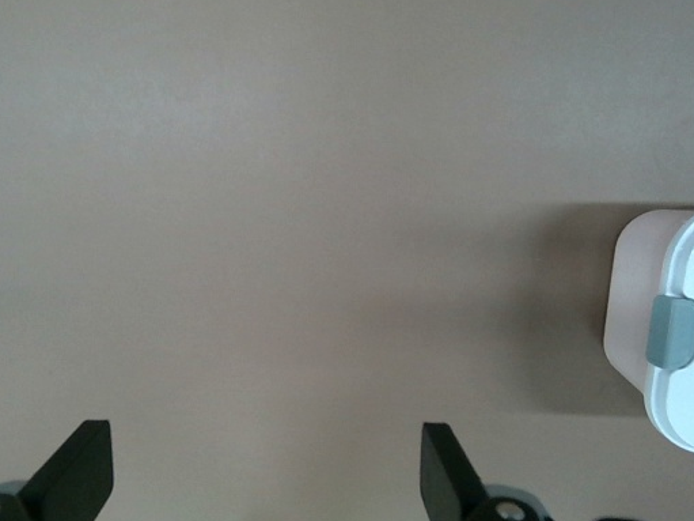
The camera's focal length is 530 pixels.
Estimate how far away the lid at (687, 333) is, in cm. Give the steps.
Real size ≈ 20.7 cm
Opposite edges: (687, 223), (687, 448)
Size in pixels = 448 - 223 = 225 px
Distance from the camera = focal length · real size / size in pixels = 530 · 20.7 / 225 = 48.8 cm
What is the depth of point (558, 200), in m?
0.60
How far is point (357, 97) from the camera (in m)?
0.59
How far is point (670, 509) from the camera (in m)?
0.66
